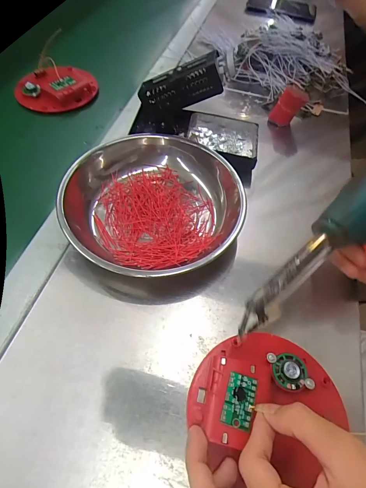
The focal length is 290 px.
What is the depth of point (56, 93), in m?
0.443
